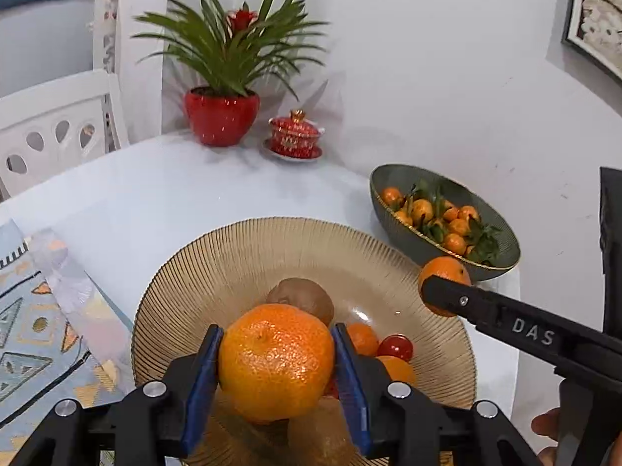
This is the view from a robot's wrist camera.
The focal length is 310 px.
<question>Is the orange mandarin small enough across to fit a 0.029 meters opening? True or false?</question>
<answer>false</answer>
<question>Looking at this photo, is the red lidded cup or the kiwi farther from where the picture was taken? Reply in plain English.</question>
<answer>The red lidded cup, it's more distant.</answer>
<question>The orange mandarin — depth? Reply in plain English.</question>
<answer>It's 0.094 meters away.</answer>
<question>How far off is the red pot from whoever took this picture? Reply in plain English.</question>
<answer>Somewhere near 0.527 meters.</answer>
